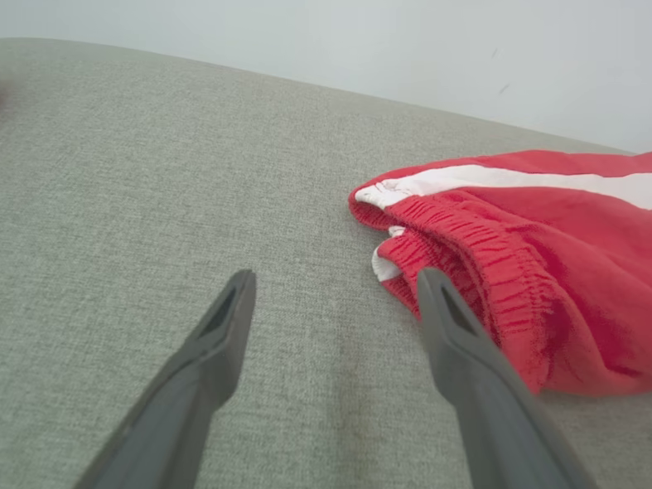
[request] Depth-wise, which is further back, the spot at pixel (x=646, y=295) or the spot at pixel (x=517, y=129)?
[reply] the spot at pixel (x=517, y=129)
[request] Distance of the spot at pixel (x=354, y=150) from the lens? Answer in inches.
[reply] 10.7 inches
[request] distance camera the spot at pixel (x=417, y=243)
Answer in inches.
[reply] 6.6 inches
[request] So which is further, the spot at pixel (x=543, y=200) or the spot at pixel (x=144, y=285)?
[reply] the spot at pixel (x=543, y=200)
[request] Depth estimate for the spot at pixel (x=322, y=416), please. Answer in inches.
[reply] 5.5 inches
